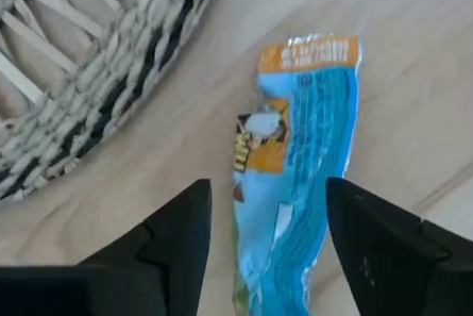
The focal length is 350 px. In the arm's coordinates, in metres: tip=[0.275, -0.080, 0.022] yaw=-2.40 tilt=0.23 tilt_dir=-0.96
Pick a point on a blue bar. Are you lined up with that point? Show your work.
Blue bar: at (299, 146)
Going straight down, the gripper lands at: (260, 172)
Offset right in the image ~ 0.014 m
Offset up in the image ~ 0.010 m
Image right, in the arm's axes = (cos(yaw), sin(yaw)) = (cos(-2.40), sin(-2.40)) = (-0.737, -0.675)
Image up, in the arm's axes = (-sin(yaw), cos(yaw)) = (0.675, -0.737)
Move = offset right * image right + offset up * image up = 0.014 * (-0.737, -0.675) + 0.010 * (0.675, -0.737) = (-0.004, -0.017) m
New position = tip + move = (0.275, -0.080) + (-0.004, -0.017) = (0.271, -0.097) m
Distance to move = sqrt((-0.004)**2 + (-0.017)**2) = 0.017 m
Lined up (within 0.02 m)? 0.017 < 0.02, so yes
